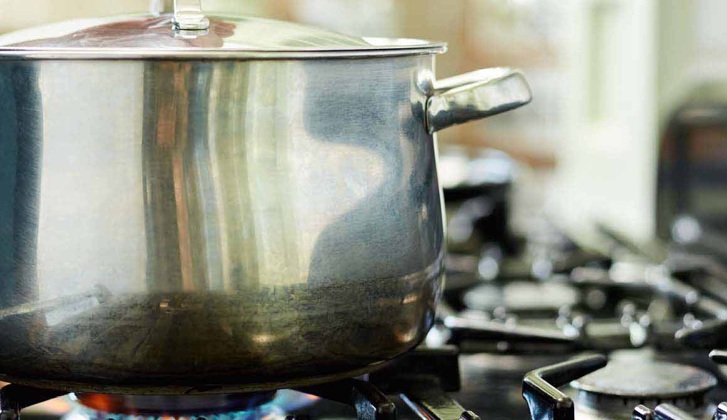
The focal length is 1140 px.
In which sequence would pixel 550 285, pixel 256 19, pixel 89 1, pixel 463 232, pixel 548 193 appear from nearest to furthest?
pixel 256 19, pixel 550 285, pixel 463 232, pixel 548 193, pixel 89 1

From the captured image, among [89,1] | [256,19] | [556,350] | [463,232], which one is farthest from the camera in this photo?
[89,1]

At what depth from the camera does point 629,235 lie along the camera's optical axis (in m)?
1.13

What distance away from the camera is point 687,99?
41.4 inches

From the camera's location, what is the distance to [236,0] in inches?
162

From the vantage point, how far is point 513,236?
1042mm

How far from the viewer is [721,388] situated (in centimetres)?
62

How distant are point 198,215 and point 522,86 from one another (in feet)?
0.56

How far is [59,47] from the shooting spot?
44cm

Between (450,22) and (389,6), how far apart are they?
318 mm

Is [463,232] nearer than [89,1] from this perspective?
Yes

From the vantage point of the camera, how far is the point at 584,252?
913 millimetres

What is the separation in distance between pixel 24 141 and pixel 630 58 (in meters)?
0.93

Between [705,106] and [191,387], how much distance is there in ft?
2.21

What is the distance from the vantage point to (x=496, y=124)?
4936mm

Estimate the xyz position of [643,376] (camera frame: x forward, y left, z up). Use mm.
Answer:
(596, -144, -85)

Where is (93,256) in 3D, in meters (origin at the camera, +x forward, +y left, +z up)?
(0.44, 0.11, -0.02)

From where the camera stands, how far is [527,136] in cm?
487

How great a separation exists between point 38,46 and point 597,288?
0.47m

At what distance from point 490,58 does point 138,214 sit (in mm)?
5040

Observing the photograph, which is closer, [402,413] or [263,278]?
[263,278]

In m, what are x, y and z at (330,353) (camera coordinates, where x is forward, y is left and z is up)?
(0.48, 0.01, -0.06)

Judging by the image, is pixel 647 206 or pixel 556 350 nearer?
pixel 556 350
